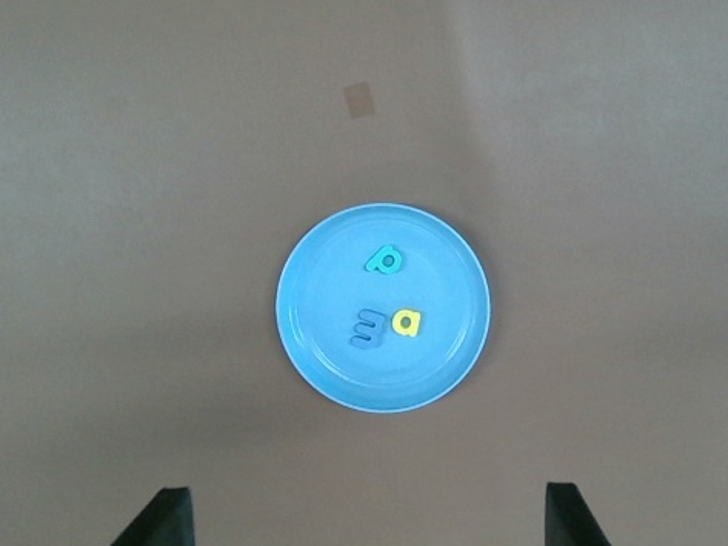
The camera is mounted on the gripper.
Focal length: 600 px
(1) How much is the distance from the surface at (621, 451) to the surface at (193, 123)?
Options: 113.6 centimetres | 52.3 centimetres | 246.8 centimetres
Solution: 52.3 centimetres
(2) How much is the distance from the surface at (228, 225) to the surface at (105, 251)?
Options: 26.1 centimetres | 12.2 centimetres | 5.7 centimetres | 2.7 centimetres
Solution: 12.2 centimetres
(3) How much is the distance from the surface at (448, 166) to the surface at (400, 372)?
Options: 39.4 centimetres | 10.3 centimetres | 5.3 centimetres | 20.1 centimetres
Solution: 20.1 centimetres
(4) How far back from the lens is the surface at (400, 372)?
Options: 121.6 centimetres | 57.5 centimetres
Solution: 57.5 centimetres
